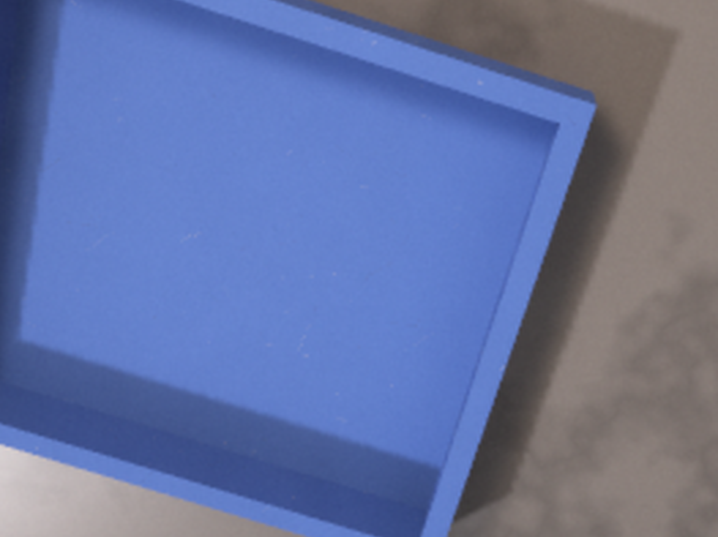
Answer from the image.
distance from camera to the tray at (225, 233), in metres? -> Around 0.236 m
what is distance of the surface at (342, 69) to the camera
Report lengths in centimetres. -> Around 21.5 cm
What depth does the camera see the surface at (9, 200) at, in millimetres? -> Around 246 mm
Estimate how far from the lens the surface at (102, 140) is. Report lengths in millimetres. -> Around 235 mm
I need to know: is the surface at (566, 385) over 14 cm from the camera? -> Yes
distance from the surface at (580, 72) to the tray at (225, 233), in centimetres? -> Around 9.9 cm
